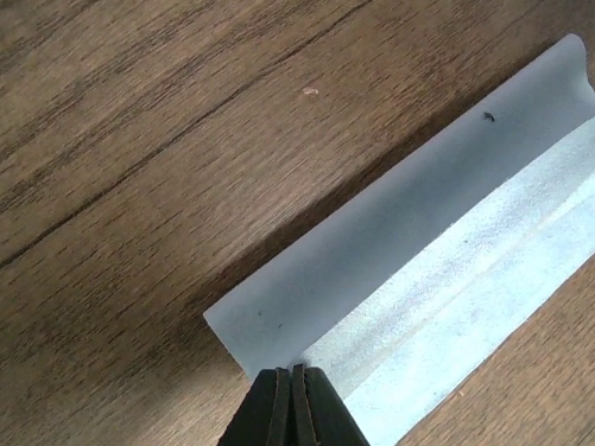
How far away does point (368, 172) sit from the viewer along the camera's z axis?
0.131 meters

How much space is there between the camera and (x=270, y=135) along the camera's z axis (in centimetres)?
12.2

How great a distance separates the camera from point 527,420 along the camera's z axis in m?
0.154

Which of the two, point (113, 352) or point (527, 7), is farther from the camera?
point (527, 7)

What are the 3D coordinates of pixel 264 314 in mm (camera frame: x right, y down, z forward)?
(-9, 24, 124)

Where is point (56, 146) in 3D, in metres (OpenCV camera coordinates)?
(-0.057, -0.018, 0.108)

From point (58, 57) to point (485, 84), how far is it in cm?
11.6

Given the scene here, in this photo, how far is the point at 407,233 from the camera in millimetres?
133

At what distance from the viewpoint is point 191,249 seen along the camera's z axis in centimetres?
11.9

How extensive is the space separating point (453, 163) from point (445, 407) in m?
0.075

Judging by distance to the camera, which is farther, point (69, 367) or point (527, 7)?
point (527, 7)

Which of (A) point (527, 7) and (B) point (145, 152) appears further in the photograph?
(A) point (527, 7)

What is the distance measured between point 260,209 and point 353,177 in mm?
28

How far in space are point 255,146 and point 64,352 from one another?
0.231 ft

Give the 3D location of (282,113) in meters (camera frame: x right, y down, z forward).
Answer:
(-0.004, -0.029, 0.123)

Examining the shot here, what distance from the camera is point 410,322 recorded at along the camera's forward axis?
0.132 meters

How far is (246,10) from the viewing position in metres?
0.118

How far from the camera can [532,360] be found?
152 millimetres

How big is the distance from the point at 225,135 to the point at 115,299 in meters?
0.050

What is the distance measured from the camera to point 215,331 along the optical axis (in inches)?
4.77

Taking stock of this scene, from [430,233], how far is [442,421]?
0.060m
